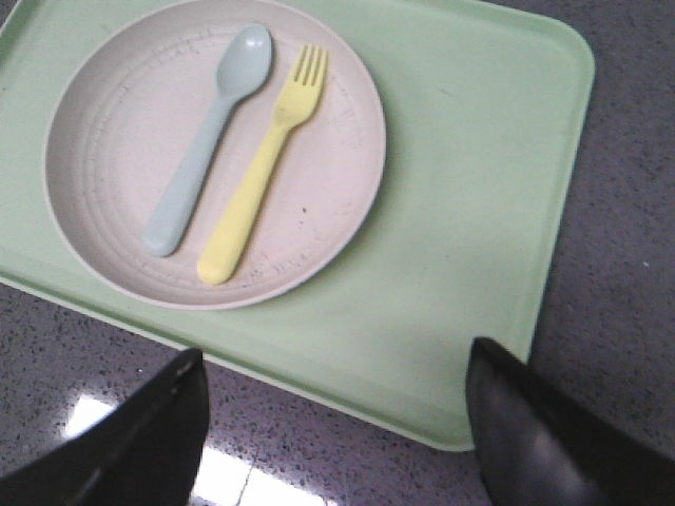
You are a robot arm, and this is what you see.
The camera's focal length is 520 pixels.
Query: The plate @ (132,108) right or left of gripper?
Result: Left
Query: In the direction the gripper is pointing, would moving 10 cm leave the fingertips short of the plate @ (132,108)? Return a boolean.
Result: True
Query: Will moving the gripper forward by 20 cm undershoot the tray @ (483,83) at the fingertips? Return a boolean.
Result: True
